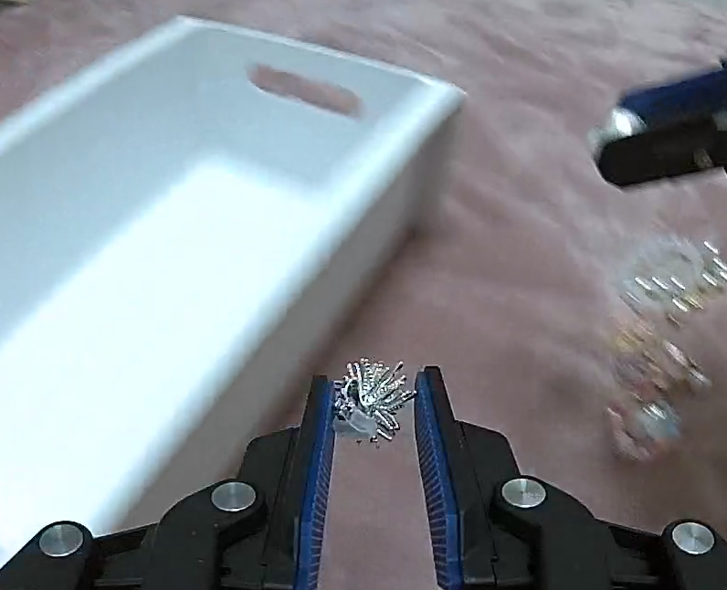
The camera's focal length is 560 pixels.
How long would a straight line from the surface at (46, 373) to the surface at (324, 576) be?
about 0.173 m
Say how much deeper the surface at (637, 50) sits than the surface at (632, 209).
about 0.189 m
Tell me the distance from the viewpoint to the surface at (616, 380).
about 0.258 m
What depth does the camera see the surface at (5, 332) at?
about 0.261 m
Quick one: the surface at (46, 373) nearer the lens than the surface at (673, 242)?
yes
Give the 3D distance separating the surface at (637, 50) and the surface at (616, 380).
about 0.458 m
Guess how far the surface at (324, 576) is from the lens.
about 0.200 m
